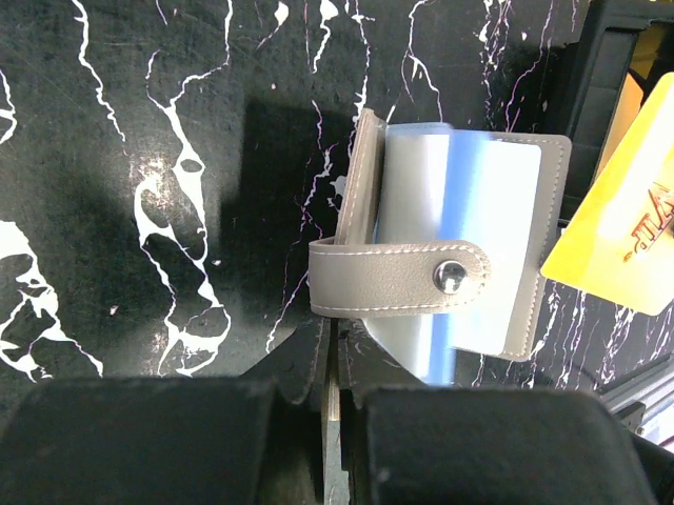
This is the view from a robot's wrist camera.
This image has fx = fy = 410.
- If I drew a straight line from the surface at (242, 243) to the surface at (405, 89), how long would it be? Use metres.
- Approx. 0.105 m.
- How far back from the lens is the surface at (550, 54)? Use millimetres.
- Approx. 251 mm.
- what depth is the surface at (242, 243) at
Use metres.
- Approx. 0.164 m.
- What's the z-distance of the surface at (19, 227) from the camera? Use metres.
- Approx. 0.121 m.
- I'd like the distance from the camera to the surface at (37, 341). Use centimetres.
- Approx. 13.1 cm.
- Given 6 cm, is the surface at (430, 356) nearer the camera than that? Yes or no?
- No.
